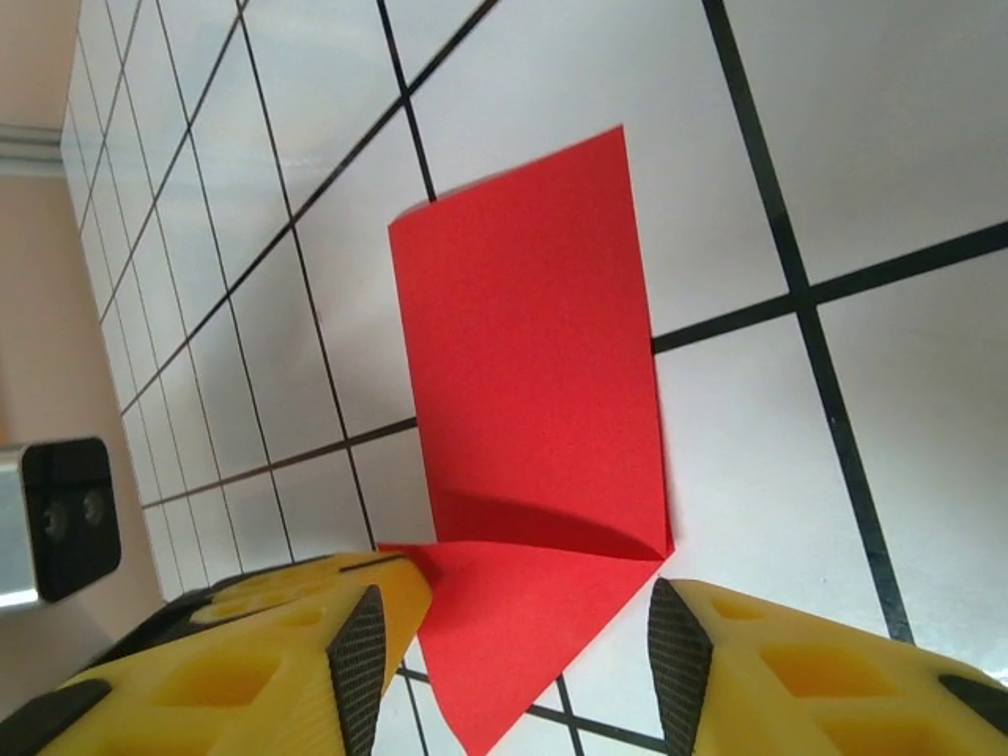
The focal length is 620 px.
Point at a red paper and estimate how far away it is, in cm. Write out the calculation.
Location: (520, 274)
Edge pixels: (504, 175), (553, 677)
Size in the image = sqrt((553 - 504)^2 + (677 - 175)^2) = 504 px
Physical size ≈ 14.7 cm
Distance from the camera = focal length * physical size / size in the image = 620 * 14.7 / 504 = 18.1 cm
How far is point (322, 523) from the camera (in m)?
0.302
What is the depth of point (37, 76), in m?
0.590
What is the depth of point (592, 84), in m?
0.144
